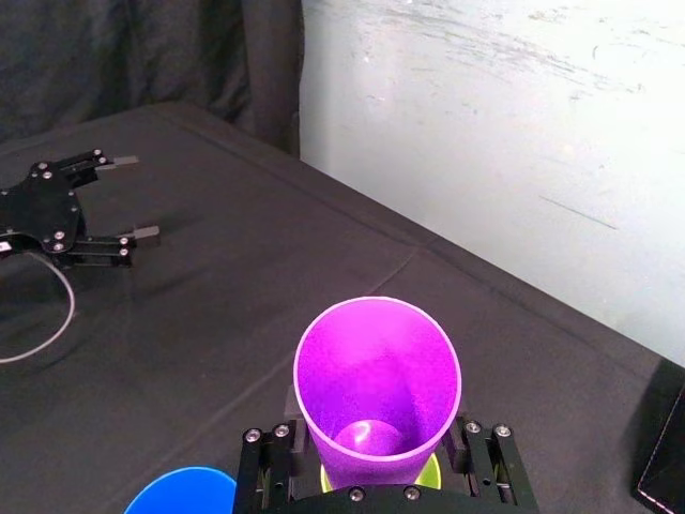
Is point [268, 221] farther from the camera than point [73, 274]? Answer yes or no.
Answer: yes
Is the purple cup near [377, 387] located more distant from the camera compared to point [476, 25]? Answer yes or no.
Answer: no
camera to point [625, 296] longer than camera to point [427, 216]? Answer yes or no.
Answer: no
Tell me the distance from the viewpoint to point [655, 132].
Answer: 524 mm
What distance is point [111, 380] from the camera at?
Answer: 348 mm
